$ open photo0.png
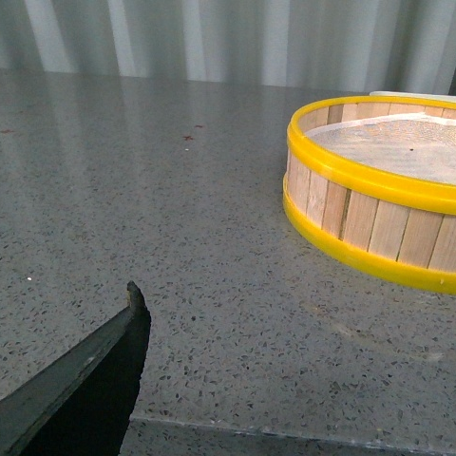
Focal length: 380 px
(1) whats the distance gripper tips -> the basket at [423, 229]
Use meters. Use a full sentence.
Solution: Distance from the claw tips to the basket at [423, 229] is estimated at 0.135 meters.
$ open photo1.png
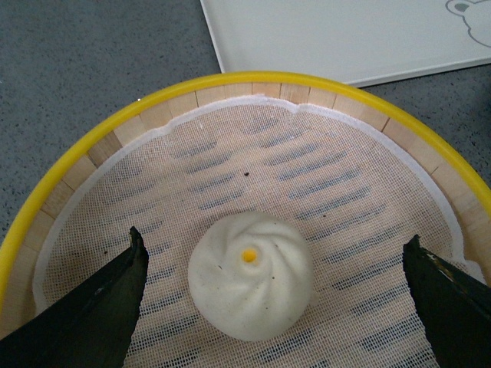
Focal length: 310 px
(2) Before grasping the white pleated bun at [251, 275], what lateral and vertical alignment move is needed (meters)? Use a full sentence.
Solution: To line the gripper up with the white pleated bun at [251, 275], it should move 0.006 meters to the left and 0.022 meters down.
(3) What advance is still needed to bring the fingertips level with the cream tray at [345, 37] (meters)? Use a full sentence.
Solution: The gripper's remaining advance to be level with the cream tray at [345, 37] is 0.263 meters.
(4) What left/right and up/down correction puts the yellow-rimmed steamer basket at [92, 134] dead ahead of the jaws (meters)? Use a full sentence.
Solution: Centering the claw on the yellow-rimmed steamer basket at [92, 134] means moving it 0.088 meters to the left and 0.014 meters up.
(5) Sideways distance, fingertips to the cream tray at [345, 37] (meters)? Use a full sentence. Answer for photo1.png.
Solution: Relative to the jaws, the side-to-side position of the cream tray at [345, 37] is 0.093 meters to the right.
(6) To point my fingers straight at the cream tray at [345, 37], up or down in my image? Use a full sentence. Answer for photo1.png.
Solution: For pointing at the cream tray at [345, 37], the required shift in the wrist image is up.
